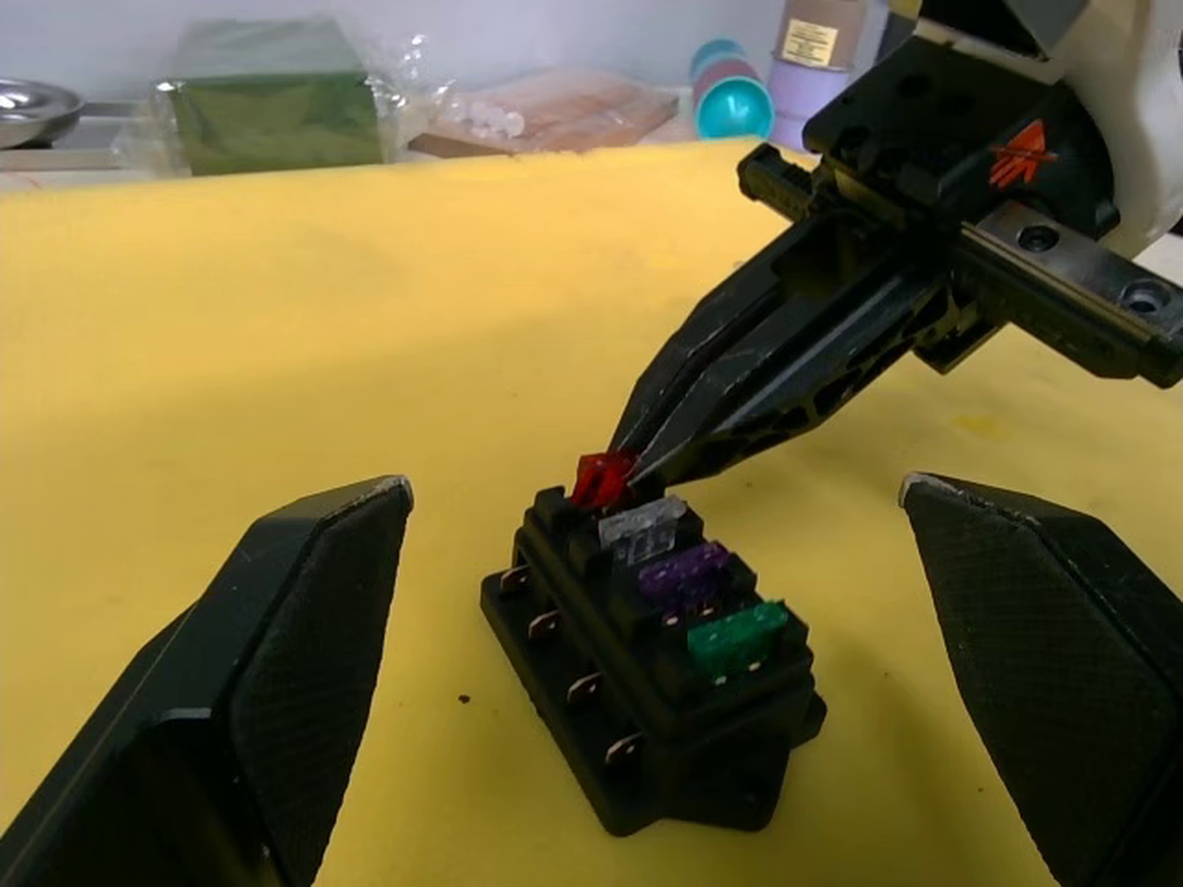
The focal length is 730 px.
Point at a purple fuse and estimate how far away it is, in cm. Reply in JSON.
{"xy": [679, 583], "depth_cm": 13.9}
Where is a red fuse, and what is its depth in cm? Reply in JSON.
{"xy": [601, 475], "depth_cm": 15.8}
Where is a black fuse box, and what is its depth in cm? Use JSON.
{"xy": [662, 738], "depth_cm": 12.8}
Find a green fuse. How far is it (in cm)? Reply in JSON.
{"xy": [732, 645], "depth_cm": 12.9}
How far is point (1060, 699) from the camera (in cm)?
7.0
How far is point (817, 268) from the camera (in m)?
0.162
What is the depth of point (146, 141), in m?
0.425
